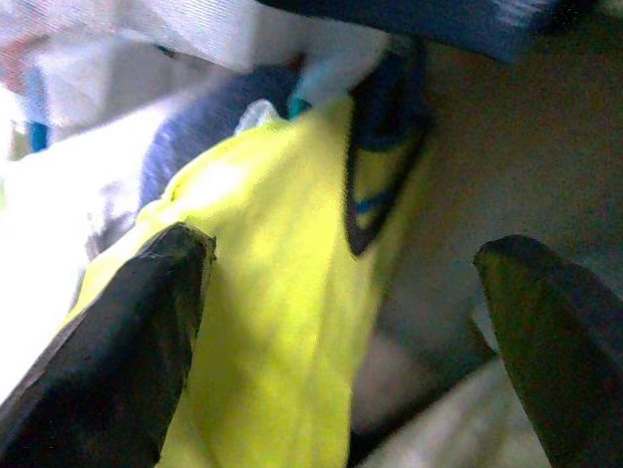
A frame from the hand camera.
Tell me: the surface at (558, 454) or the surface at (273, 279), which is nearer the camera? Use a full sentence.
=> Depth-wise, of the surface at (558, 454) and the surface at (273, 279), the nearer is the surface at (558, 454).
What's the straight distance from the surface at (525, 329) over to the surface at (165, 291), in inches? Use a full sentence.
=> The 3D distance between the surface at (525, 329) and the surface at (165, 291) comes to 2.7 in.
Can you tell how far the surface at (165, 291) is from the camera, in inches? Use a full sentence.
=> The photo places the surface at (165, 291) at a depth of 2.8 in.
